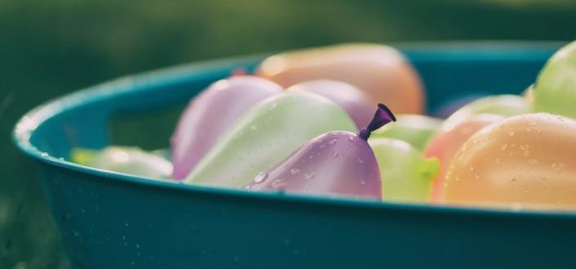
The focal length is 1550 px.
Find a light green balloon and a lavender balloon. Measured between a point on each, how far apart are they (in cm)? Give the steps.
Light green balloon: pixel (267, 137), depth ≈ 64.9 cm
Lavender balloon: pixel (330, 164), depth ≈ 59.2 cm
Offset across the image ≈ 2.7 cm
Depth offset = 64.9 − 59.2 = 5.7 cm
Total distance = √(offset across the image² + depth offset²) = √(2.7² + 5.7²) = 6.3 cm
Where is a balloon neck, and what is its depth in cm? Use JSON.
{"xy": [377, 121], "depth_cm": 60.7}
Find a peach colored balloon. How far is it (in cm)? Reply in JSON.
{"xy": [353, 70], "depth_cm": 89.9}
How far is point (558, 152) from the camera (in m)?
0.59
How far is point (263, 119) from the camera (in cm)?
65.7
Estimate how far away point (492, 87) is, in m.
0.98
